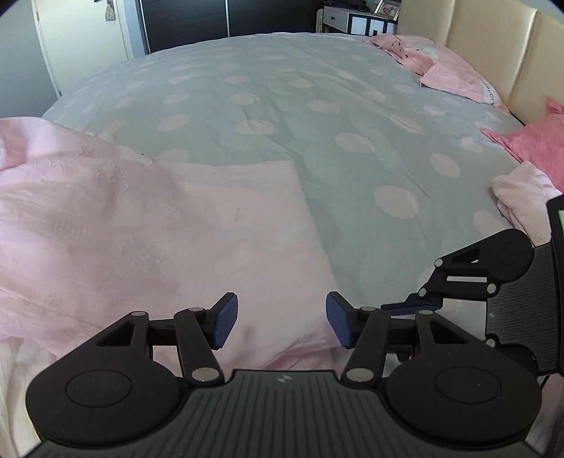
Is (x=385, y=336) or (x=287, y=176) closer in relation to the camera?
(x=385, y=336)

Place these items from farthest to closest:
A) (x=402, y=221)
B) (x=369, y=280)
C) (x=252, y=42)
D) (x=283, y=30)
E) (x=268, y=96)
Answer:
(x=283, y=30)
(x=252, y=42)
(x=268, y=96)
(x=402, y=221)
(x=369, y=280)

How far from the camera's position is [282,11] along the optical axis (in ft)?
5.156

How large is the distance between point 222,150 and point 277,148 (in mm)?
93

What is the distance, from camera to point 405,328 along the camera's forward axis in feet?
0.283

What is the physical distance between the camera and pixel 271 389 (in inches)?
2.20

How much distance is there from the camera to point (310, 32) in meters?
1.738

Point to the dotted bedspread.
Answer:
(317,106)

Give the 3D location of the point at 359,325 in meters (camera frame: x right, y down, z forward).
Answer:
(0.030, 0.036, 0.100)

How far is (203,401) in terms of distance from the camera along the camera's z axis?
5.0 cm

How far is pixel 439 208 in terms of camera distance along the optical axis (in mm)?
355

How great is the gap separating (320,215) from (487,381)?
300 millimetres

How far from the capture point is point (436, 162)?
1.394 feet

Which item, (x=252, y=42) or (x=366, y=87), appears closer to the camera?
(x=366, y=87)

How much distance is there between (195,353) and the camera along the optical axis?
0.070m

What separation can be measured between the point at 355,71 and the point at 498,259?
2.579 feet

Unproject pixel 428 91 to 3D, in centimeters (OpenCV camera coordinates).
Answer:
(46.5, -46.8, 66.6)

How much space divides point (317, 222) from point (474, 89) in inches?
36.20
